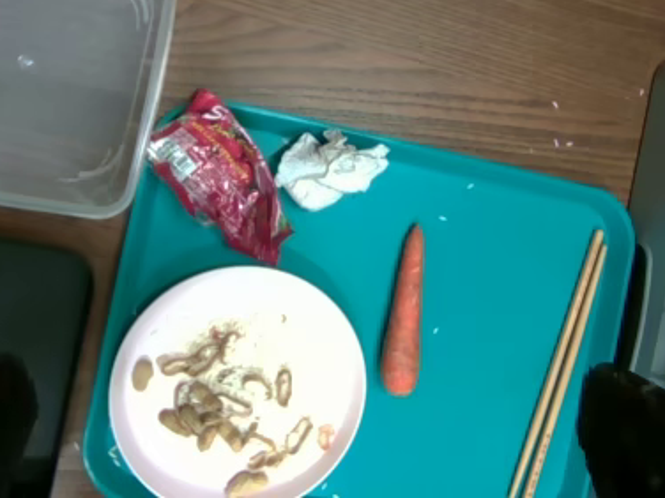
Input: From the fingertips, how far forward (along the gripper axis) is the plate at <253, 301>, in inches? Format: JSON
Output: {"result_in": 10.8}
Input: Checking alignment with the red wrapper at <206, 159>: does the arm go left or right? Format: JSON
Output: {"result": "left"}
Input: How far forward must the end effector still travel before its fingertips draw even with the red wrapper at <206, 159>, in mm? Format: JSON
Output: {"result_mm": 301}
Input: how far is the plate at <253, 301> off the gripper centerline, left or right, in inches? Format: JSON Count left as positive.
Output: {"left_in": 1.6}
